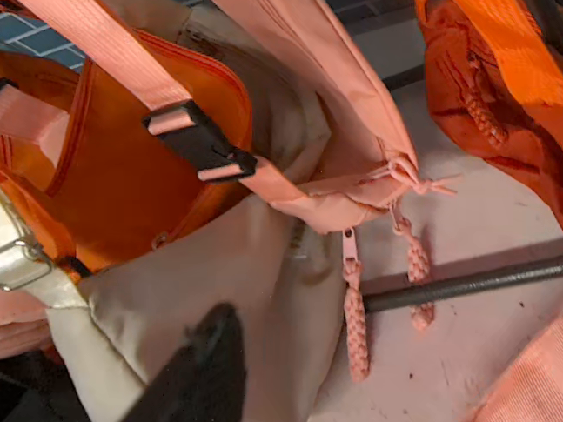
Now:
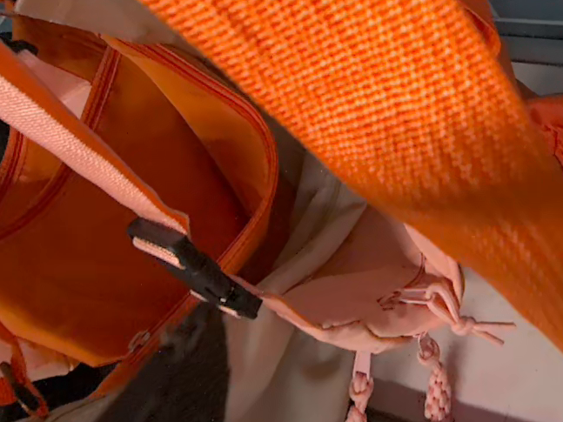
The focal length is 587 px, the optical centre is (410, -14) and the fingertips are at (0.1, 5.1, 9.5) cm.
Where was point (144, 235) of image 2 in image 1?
[156, 120]
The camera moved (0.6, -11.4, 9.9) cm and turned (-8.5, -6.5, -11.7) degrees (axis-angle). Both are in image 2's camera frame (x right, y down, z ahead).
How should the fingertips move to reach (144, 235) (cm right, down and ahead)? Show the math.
In image 1: (156, 120)
Lens distortion: small
Without the rotation = (156, 120) rotated by (8.5, 6.5, 11.7) degrees = (223, -17)
Parallax in y = -17 - 235 = -252 px
Pixels from centre = -17 - (-14) = -3 px
Depth = (focal length · move down - pixels from centre · move ahead) / parallax = (587 · (-11.4) - (-3) · 9.9) / (-252) = (-6691.8 - (-29.7)) / (-252) = -6662.1 / (-252) = 26.4 cm
Right of the camera ≈ -12.0 cm
Down from the camera ≈ 10.5 cm
From the fingertips = (right, down, depth) - fingertips = (-12.0, 10.5, 26.4) - (0.1, 5.1, 9.5) = (-12.1, 5.4, 16.9) cm
Between the fingers? no
